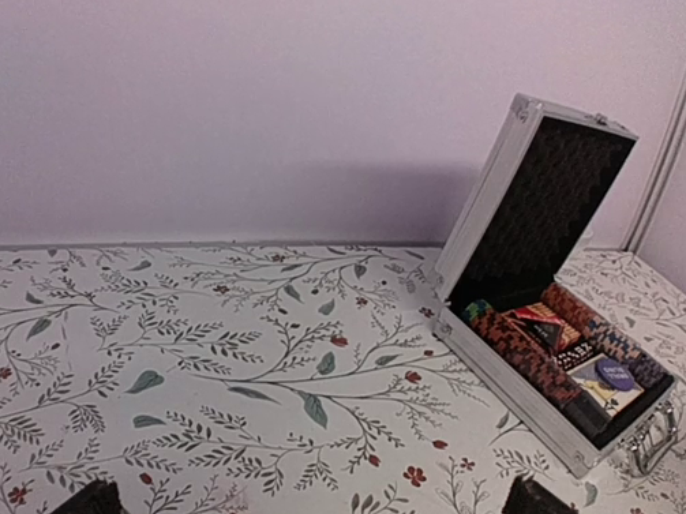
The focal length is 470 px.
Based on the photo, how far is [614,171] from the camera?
1.459ft

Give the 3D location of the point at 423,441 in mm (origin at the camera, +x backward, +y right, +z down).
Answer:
(-328, 62, 138)

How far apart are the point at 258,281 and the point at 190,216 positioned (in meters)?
0.131

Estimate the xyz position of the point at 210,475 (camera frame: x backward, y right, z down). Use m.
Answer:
(-0.265, -0.083, 0.139)

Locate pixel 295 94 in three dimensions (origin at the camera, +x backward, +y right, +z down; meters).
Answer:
(-0.497, -0.052, -0.182)

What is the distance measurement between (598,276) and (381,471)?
1.827 ft

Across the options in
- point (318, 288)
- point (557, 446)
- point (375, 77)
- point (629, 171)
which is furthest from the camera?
point (629, 171)

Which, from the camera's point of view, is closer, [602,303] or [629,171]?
[602,303]

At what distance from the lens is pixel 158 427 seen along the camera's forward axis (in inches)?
11.33

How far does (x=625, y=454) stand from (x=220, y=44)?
56.2 centimetres

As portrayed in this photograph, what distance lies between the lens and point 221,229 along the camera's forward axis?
549mm

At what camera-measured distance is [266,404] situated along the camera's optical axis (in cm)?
33.0

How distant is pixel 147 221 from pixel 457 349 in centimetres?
37.1

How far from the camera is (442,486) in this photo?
0.294m

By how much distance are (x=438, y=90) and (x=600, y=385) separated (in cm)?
38.8

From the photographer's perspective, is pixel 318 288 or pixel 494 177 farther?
pixel 318 288

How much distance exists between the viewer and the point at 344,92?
1.689 ft

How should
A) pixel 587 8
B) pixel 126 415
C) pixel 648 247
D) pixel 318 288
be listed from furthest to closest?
pixel 648 247
pixel 587 8
pixel 318 288
pixel 126 415

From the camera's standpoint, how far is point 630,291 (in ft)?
2.167

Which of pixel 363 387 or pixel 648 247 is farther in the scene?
pixel 648 247

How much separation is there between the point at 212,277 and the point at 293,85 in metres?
0.228

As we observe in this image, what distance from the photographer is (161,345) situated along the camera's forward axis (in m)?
0.358

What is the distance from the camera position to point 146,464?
0.259 metres
